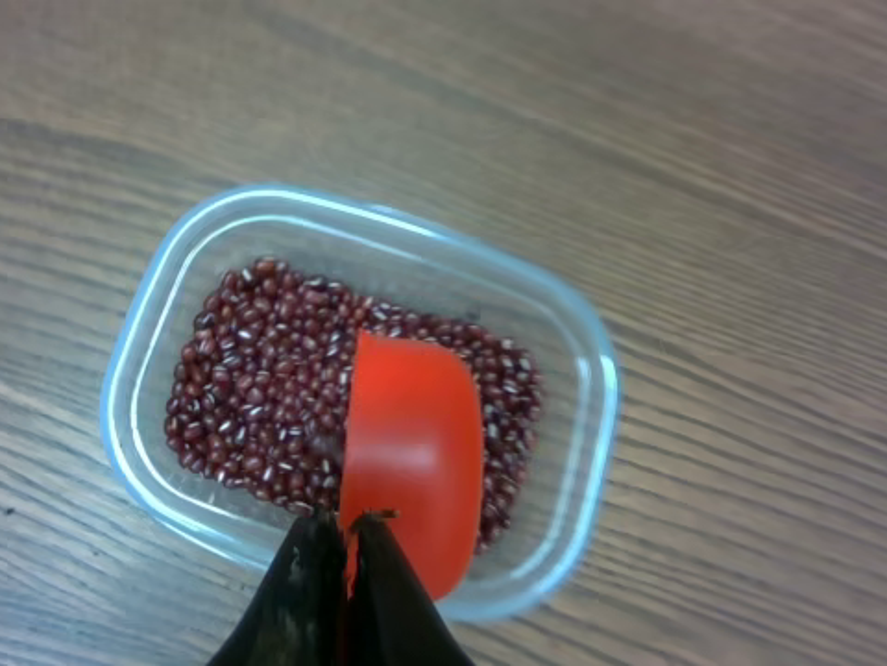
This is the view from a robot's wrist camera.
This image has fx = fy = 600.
the bowl seen at (x=409, y=261) target offset from fingertips - 1.7 centimetres right / 0.6 centimetres up / 12.6 centimetres forward.
